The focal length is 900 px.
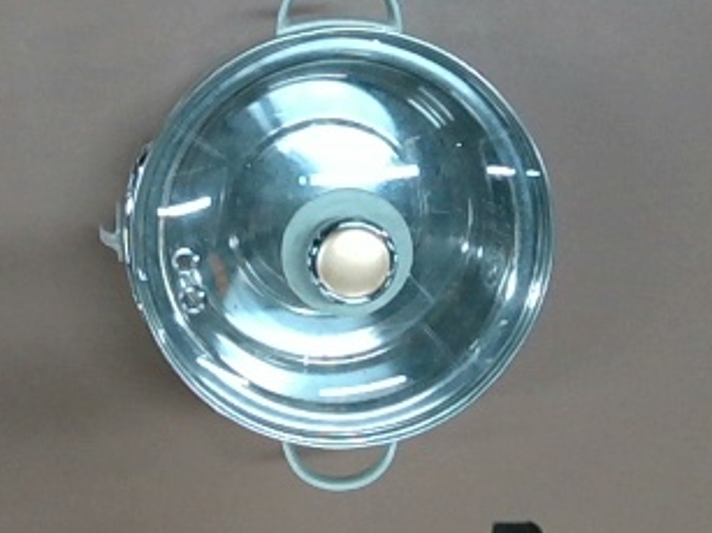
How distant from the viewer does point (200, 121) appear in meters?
0.524

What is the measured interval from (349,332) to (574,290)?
193mm

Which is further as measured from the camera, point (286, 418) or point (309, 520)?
point (309, 520)

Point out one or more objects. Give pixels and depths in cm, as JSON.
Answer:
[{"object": "lidded pot", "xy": [337, 256], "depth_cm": 45.8}]

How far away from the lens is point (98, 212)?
62.0 cm

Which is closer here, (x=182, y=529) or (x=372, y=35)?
(x=372, y=35)

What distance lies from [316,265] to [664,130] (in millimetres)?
319

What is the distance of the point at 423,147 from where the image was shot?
1.813 feet

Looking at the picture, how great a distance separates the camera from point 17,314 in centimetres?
62.8

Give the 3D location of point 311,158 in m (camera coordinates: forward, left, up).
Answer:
(0.547, 0.028, 0.066)

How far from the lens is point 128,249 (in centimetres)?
53.1

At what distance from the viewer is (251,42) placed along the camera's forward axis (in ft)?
1.999

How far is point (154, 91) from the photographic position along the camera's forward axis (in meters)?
0.608

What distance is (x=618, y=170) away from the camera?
2.147 ft

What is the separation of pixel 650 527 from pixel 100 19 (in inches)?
21.74

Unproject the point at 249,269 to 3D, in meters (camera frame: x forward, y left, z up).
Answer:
(0.551, 0.066, -0.002)

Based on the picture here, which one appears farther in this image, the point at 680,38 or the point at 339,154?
the point at 680,38

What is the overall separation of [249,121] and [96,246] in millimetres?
165
